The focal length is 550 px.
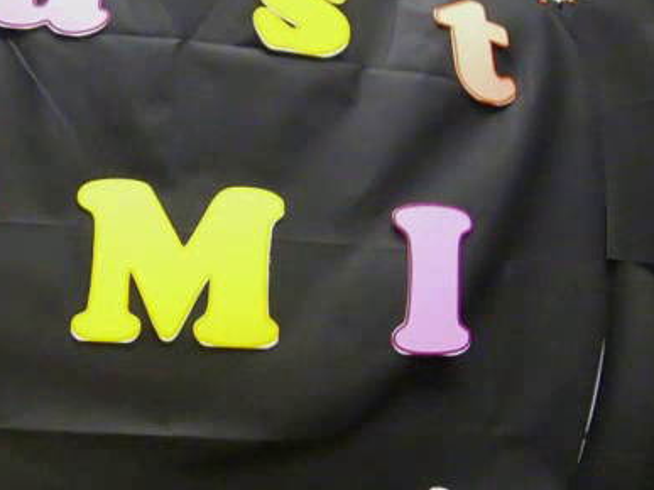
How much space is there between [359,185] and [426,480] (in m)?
0.591

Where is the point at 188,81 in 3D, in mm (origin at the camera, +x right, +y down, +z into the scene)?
(-204, -310, 845)

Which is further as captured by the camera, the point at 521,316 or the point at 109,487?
the point at 521,316

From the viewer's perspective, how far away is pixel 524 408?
3.103ft

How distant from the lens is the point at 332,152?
92.3cm

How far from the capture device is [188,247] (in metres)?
0.823

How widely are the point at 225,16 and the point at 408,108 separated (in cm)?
36.5

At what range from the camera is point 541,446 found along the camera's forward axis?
3.058 ft

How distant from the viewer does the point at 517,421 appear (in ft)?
3.084

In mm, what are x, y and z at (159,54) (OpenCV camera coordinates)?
(-244, -367, 830)

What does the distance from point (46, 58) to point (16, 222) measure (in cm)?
32.6

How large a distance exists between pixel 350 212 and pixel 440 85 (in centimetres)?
36.4

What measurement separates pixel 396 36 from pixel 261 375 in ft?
2.507

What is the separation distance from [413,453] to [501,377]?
0.226m

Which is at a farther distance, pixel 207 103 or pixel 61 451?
pixel 207 103

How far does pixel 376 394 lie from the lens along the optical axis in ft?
2.929

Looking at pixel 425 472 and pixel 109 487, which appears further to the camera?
pixel 425 472

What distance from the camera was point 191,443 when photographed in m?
0.779

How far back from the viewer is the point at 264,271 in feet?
2.828

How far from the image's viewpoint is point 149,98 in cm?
82.0

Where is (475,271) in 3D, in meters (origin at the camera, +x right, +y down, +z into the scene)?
(0.280, 0.042, 0.978)
